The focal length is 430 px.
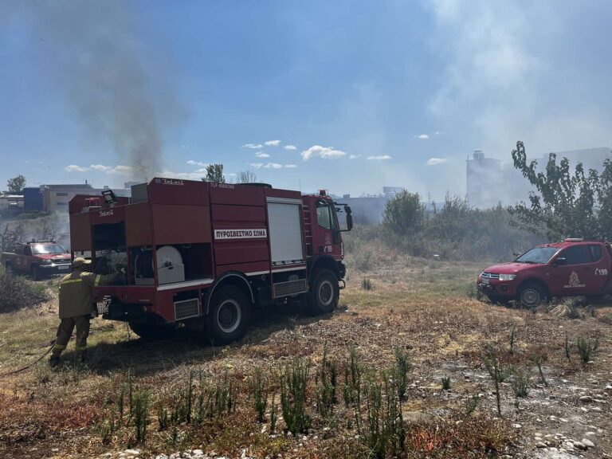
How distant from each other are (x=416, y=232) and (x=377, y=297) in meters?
19.4

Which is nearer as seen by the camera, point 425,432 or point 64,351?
point 425,432

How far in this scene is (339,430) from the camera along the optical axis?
159 inches

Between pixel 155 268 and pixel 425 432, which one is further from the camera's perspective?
pixel 155 268

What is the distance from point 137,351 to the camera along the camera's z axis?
7.66m

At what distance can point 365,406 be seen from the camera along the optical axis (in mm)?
4656

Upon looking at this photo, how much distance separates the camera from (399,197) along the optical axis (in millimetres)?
32031

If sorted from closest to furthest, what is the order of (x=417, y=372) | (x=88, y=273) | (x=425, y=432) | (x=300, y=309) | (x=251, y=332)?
1. (x=425, y=432)
2. (x=417, y=372)
3. (x=88, y=273)
4. (x=251, y=332)
5. (x=300, y=309)

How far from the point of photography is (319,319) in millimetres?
9969

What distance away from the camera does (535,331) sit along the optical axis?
797cm

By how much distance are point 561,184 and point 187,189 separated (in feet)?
46.1

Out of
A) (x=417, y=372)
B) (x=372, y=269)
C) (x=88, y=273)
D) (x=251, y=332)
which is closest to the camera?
(x=417, y=372)

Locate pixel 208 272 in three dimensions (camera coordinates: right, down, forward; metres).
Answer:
(-1.72, 0.75, 7.62)

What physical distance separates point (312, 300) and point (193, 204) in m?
4.03

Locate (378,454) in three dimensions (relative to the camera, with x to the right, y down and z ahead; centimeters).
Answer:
(58, 181, 349)

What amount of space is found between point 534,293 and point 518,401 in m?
6.87

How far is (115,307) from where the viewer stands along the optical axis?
712 cm

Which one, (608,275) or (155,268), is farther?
(608,275)

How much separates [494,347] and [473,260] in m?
20.9

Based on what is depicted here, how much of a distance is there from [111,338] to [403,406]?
640 centimetres

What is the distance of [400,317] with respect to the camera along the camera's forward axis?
9.45 metres

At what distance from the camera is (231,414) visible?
4.48m

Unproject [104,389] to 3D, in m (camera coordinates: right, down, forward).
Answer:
(-2.51, 1.99, 5.40)
